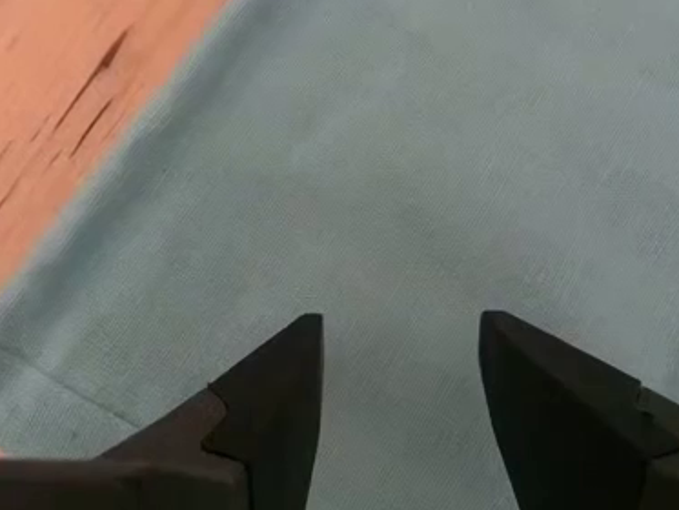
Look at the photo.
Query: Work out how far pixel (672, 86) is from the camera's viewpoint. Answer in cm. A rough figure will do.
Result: Roughly 13 centimeters.
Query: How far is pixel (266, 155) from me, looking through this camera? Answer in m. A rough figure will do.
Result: Roughly 0.13 meters.
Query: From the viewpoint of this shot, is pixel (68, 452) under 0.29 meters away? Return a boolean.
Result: True
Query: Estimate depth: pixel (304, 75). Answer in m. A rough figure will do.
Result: Roughly 0.13 meters.
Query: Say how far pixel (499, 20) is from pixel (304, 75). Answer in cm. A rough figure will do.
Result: Roughly 5 centimeters.
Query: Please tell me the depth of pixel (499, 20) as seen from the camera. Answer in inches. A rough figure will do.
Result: Roughly 5 inches.
